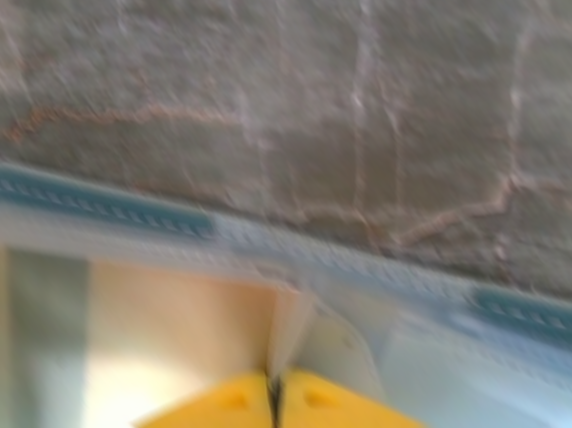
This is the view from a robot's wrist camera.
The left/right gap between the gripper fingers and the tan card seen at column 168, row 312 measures 0.8 in left.
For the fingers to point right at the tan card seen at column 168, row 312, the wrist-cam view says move up.
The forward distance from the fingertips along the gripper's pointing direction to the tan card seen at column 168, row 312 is 0.2 in.
